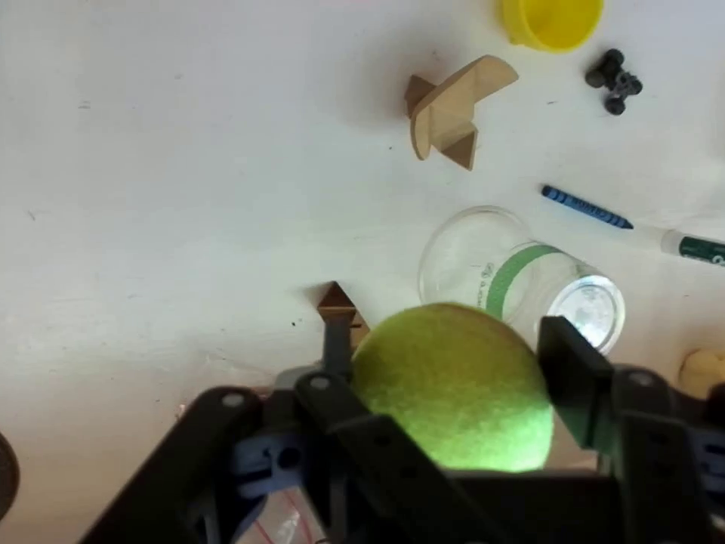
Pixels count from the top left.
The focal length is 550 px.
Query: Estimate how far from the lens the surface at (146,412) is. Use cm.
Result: 34.0 centimetres
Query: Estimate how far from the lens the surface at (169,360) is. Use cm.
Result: 33.6 centimetres
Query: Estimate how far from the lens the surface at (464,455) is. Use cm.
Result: 13.7 centimetres
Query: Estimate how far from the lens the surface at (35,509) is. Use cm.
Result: 33.2 centimetres
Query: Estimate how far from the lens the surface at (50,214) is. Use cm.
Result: 29.7 centimetres
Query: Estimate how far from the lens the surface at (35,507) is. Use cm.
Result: 33.1 centimetres
